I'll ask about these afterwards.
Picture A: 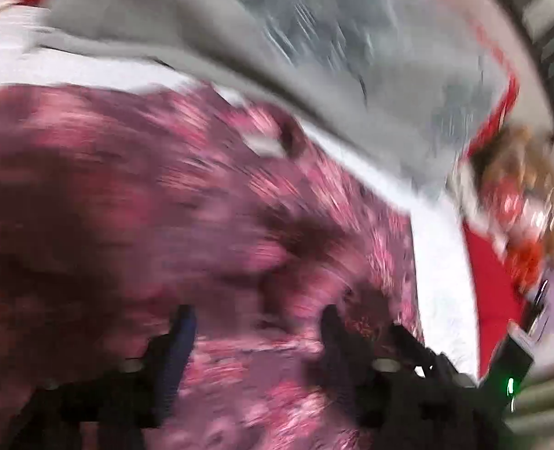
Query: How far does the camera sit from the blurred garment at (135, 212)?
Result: It's 6 inches away.
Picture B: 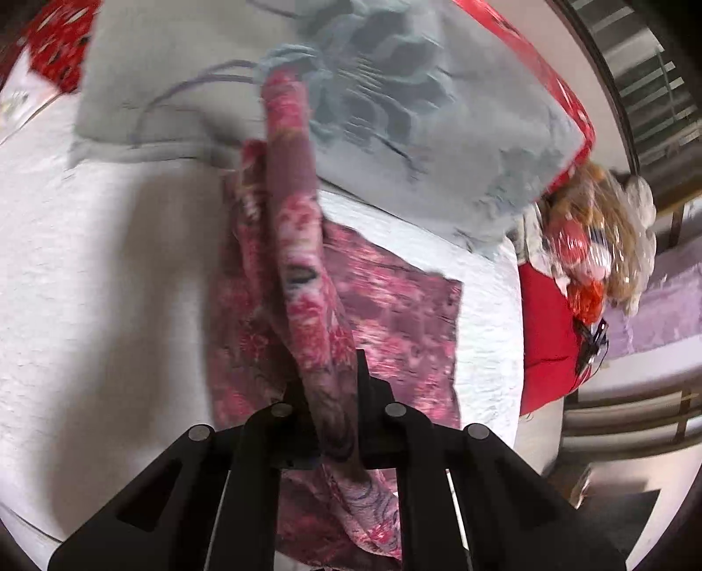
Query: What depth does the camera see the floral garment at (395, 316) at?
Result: Maybe 12 inches.
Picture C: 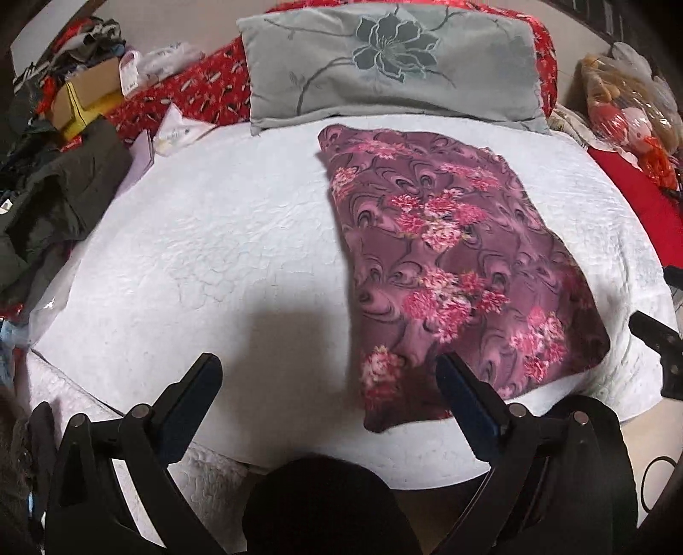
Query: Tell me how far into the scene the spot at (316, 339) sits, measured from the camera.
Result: Somewhere near 8 inches.
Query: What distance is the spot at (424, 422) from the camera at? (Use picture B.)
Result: 3 inches from the camera.
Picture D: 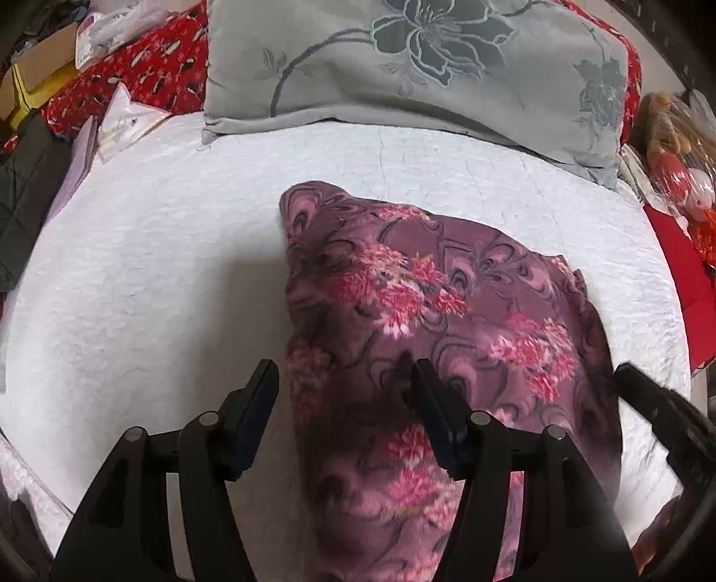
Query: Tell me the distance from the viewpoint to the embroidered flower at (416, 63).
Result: The embroidered flower at (416, 63) sits about 9 inches away.
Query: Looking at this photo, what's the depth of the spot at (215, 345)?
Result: Maybe 7 inches.
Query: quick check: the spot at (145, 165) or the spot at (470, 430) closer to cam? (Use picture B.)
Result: Should be the spot at (470, 430).
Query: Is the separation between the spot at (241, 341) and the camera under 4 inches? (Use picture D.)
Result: No
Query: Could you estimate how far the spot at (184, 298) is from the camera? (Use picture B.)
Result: I'd estimate 8 inches.
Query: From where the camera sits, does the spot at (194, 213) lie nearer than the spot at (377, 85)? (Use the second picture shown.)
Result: No
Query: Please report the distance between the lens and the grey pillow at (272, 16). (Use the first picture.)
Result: That's 9 inches.
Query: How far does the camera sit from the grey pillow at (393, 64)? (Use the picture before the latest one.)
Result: I'd say 14 inches.
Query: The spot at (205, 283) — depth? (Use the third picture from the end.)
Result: Around 8 inches.
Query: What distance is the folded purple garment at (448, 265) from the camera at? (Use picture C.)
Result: It's about 7 inches away.
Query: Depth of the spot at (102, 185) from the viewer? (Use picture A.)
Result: It's roughly 6 inches from the lens.
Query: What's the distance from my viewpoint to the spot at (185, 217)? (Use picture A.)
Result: Around 7 inches.
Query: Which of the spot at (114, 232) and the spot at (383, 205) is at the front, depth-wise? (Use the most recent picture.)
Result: The spot at (383, 205) is nearer the lens.
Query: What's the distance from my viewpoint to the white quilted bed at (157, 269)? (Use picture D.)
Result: That's 8 inches.
